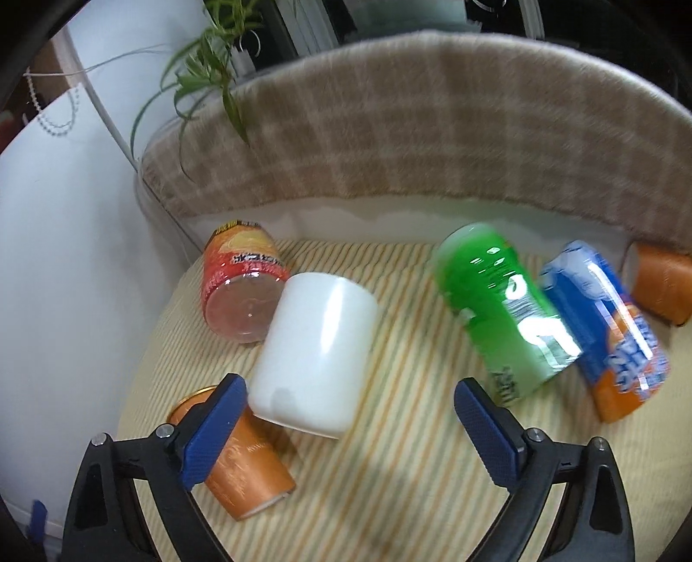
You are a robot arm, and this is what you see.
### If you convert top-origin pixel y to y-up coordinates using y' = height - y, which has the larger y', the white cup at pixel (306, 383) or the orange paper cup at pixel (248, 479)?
the white cup

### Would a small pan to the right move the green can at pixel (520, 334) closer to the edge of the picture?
no

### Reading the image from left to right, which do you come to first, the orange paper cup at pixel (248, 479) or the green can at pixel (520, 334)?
the orange paper cup

